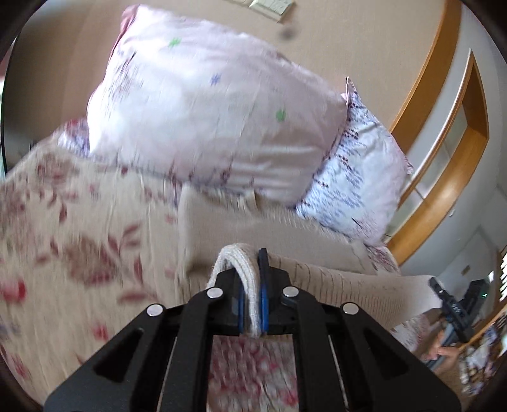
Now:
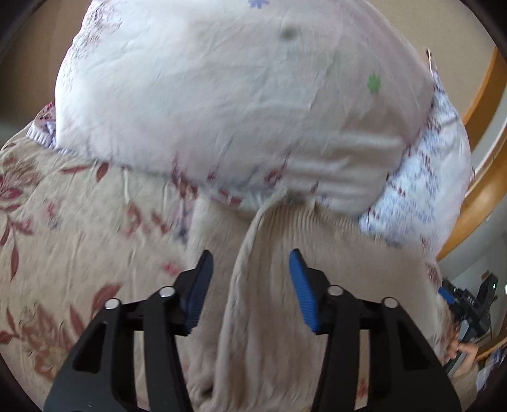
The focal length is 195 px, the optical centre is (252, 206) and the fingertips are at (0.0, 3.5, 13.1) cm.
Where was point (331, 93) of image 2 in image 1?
[252, 125]
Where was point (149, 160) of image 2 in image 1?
[156, 165]
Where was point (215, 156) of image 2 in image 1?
[193, 163]
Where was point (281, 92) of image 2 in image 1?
[226, 127]
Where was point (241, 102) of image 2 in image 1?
[206, 135]
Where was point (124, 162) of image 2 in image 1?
[140, 166]
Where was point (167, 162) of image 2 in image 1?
[167, 166]
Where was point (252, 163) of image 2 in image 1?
[212, 166]
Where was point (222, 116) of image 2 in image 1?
[197, 142]
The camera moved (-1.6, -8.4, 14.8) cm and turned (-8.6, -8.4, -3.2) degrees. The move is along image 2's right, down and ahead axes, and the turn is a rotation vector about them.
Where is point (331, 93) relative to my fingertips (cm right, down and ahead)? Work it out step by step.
In image 1: (252, 125)
Lens distortion: too large to triangulate
Estimated depth ~ 14.1 cm
Right of the camera ~ 7.0 cm
Down from the camera ~ -10.0 cm
From the fingertips = (right, down, depth) - fingertips = (7.0, -10.0, 14.1) - (0.0, 3.5, 13.1) = (7.0, -13.5, 1.0) cm
Between the fingers? no
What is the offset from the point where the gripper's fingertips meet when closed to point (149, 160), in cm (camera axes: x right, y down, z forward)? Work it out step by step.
In image 1: (156, 165)
Lens distortion: too large to triangulate
Estimated depth ~ 17.2 cm
Right of the camera ~ -10.3 cm
Down from the camera ~ -4.7 cm
From the fingertips = (right, down, depth) - fingertips = (-10.3, -4.7, 17.2) - (0.0, 3.5, 13.1) = (-10.3, -8.2, 4.1) cm
Between the fingers? no
